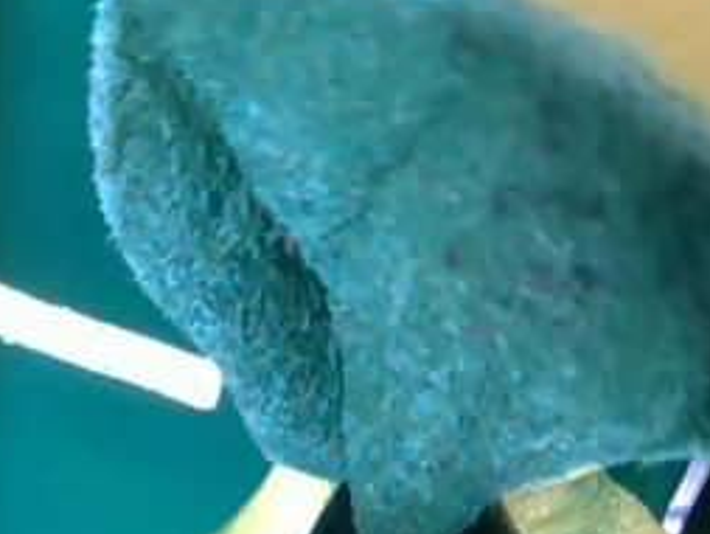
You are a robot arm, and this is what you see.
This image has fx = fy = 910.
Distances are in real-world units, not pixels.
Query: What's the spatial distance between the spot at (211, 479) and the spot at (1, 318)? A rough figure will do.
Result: 58 mm
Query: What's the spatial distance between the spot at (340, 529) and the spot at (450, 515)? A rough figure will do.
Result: 10 mm
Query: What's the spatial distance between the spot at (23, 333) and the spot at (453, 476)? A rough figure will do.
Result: 148 mm
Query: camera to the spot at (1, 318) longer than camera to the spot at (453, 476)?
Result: Yep
